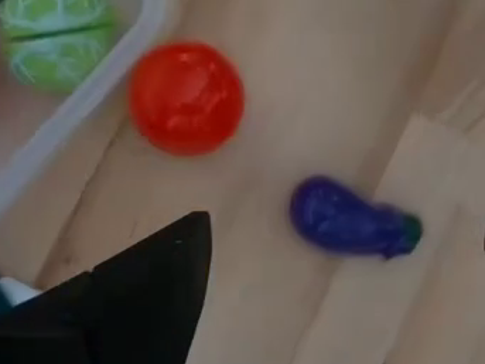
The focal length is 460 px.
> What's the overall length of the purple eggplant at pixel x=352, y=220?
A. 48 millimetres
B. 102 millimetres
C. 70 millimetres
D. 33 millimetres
C
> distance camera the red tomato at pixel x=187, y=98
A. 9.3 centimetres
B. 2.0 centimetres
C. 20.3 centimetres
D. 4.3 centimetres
C
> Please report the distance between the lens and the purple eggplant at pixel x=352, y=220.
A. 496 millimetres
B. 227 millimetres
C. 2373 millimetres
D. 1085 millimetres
B
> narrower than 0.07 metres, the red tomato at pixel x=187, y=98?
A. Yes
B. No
A
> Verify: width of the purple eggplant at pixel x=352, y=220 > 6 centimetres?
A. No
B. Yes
A
